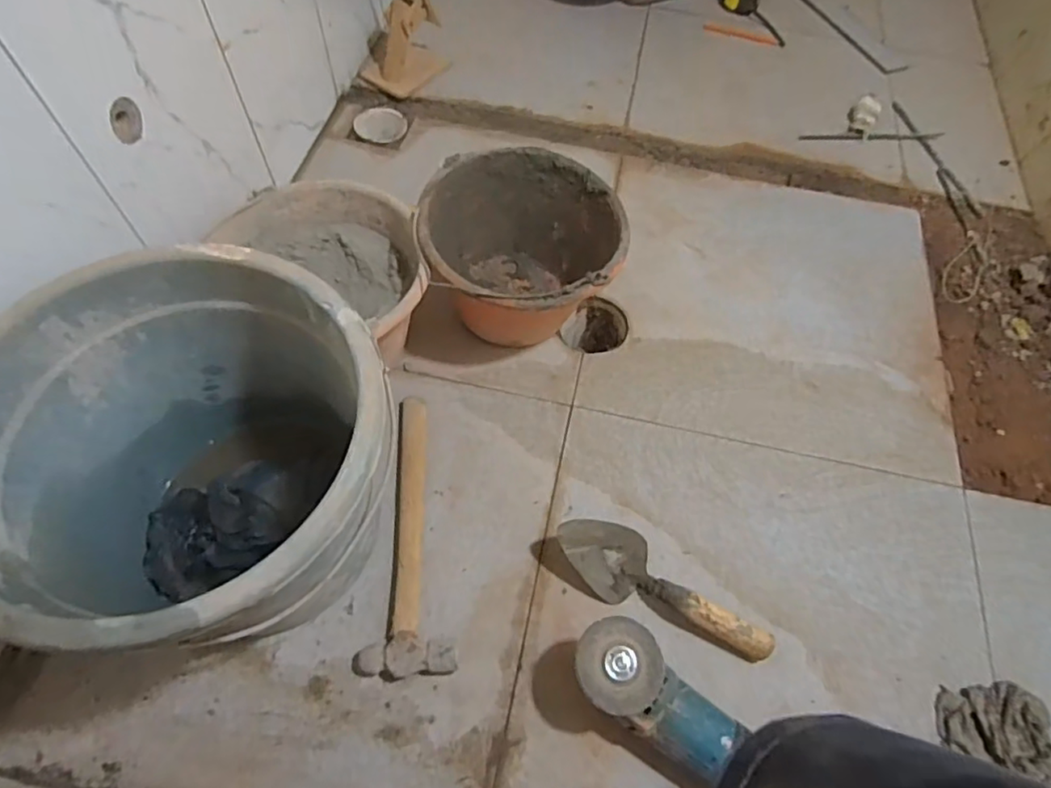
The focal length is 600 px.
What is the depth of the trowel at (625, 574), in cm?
64.1
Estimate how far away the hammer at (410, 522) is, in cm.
67.4
